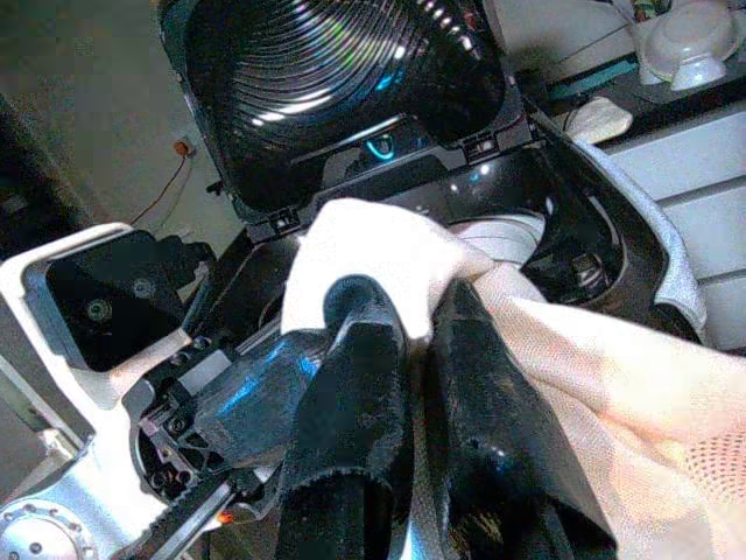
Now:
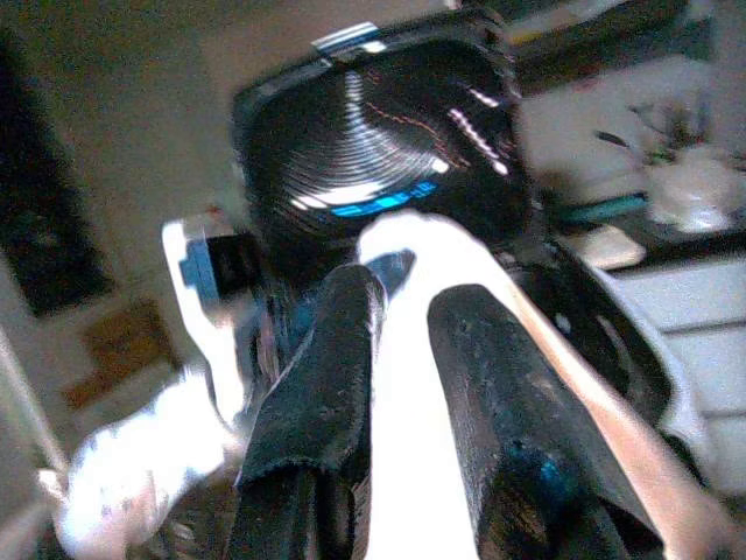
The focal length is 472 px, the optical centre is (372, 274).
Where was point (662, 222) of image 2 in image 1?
[652, 82]
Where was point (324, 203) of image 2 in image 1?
[282, 114]
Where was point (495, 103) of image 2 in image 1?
out of view
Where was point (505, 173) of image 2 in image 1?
[470, 47]
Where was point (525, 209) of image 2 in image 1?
[499, 87]
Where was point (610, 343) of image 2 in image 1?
[599, 218]
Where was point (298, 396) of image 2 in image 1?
on the gripper
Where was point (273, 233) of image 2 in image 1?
[235, 161]
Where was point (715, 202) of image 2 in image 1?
[708, 50]
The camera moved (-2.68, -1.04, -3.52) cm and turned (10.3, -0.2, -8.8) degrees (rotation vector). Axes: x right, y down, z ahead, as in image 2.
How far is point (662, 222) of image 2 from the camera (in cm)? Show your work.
Same point in image 1: (652, 82)
Lens distortion: small
Corrected for the turn = (652, 82) rotated by (-10.3, 0.2, 8.8) degrees = (660, 217)
Parallax in y = 217 − 222 = -5 px, too small to triangulate
Estimated depth ≈ 122.3 cm
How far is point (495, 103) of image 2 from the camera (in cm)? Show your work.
Same point in image 1: out of view, so can't triangulate
Estimated depth ≈ 70.7 cm
